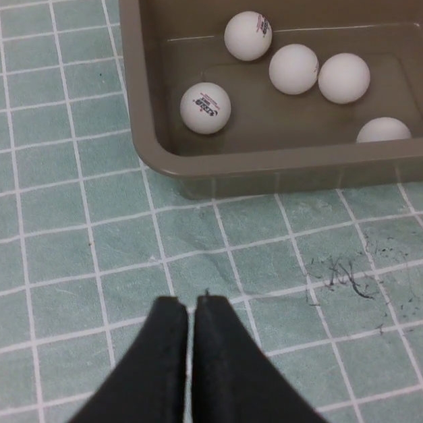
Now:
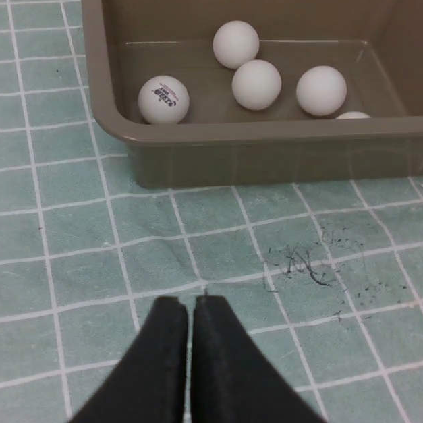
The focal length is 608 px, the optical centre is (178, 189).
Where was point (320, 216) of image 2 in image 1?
[364, 225]
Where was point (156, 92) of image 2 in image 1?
[197, 103]
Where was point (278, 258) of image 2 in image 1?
[320, 269]
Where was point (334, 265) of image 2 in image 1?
[377, 276]
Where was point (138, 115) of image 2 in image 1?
[180, 123]
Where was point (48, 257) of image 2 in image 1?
[98, 274]
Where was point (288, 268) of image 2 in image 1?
[331, 280]
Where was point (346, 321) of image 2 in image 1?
[388, 334]
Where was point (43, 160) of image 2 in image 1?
[90, 173]
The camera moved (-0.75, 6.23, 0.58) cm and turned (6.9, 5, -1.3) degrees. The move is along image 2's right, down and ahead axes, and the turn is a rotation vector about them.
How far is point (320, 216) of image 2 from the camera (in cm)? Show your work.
Same point in image 1: (364, 225)
Lens distortion: small
Corrected for the turn = (364, 225) rotated by (-6.9, -5, 1.3) degrees = (308, 301)
Parallax in y = 301 - 216 = 85 px
Pixels from centre = 301 - 189 = 112 px
Depth = (focal length * move down - pixels from centre * move ahead) / parallax = (608 * 6.23 - 112 * 0.58) / 85 = (3787.84 - 64.96) / 85 = 3722.88 / 85 = 43.8 cm
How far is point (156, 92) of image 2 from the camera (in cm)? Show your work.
Same point in image 1: (197, 103)
Lens distortion: small
Corrected for the turn = (197, 103) rotated by (-6.9, -5, 1.3) degrees = (145, 177)
Parallax in y = 177 - 92 = 85 px
Pixels from centre = 177 - 189 = -12 px
Depth = (focal length * move down - pixels from centre * move ahead) / parallax = (608 * 6.23 - (-12) * 0.58) / 85 = (3787.84 - (-6.96)) / 85 = 3794.8 / 85 = 44.6 cm
